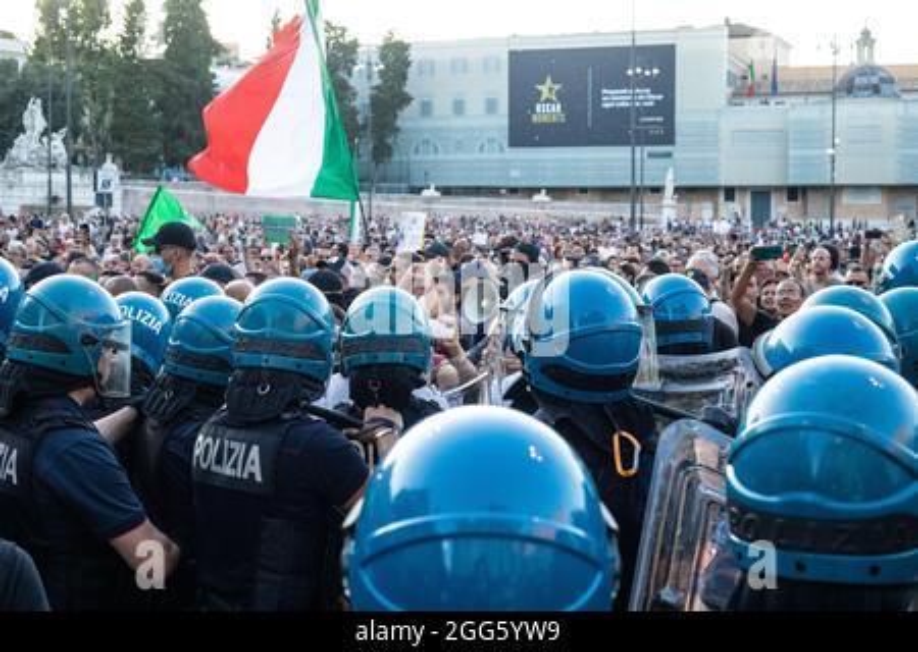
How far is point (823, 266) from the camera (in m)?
9.12
